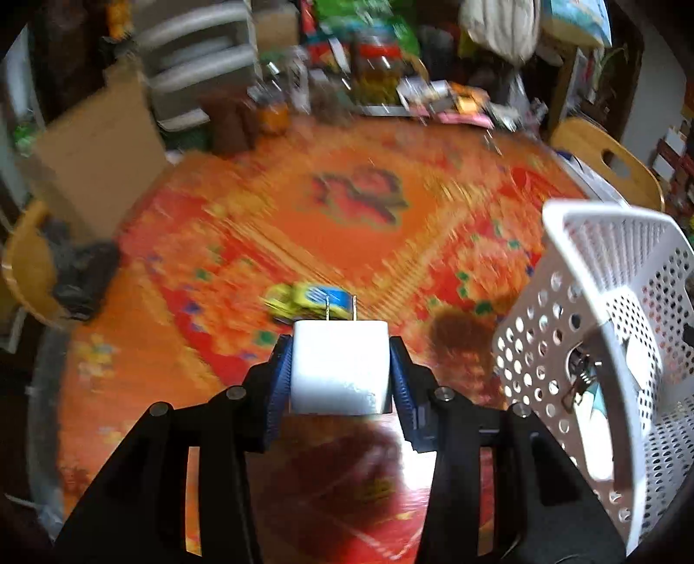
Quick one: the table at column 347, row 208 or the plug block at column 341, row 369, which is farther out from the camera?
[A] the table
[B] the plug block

A

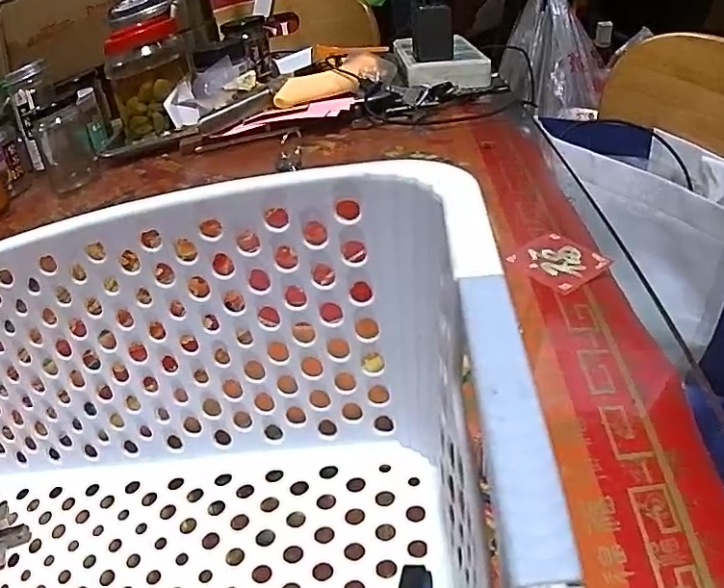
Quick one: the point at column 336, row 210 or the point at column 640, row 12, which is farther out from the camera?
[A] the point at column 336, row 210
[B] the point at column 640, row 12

B

